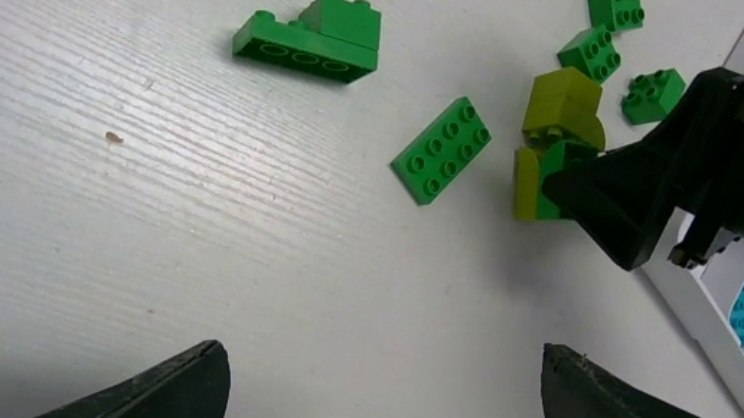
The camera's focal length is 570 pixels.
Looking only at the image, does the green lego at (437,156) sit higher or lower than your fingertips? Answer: higher
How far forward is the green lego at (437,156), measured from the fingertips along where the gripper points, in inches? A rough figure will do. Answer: 7 inches
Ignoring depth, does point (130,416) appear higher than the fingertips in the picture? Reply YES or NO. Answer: NO
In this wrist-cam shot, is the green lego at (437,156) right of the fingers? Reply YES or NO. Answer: YES
